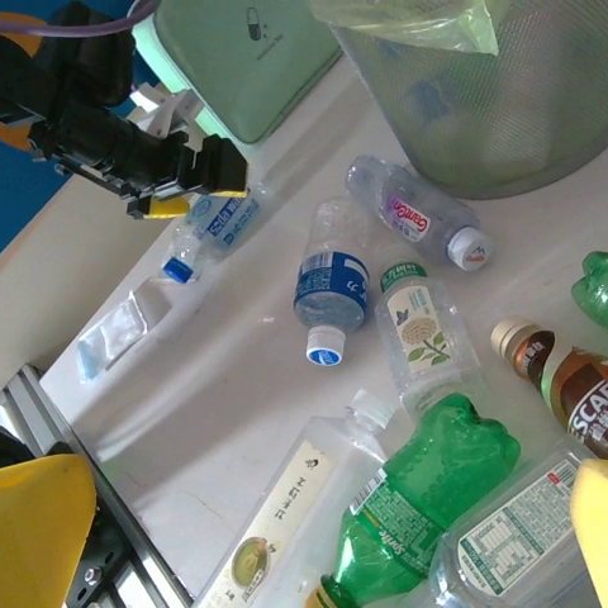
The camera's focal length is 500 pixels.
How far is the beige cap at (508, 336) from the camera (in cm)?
33.3
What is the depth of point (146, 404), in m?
0.537
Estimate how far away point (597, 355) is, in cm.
29.1
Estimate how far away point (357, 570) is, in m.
0.286
